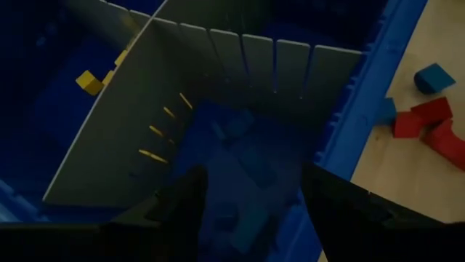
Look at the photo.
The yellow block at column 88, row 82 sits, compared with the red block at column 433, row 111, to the left in the photo.
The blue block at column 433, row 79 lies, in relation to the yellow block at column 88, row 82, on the right side of it in the image.
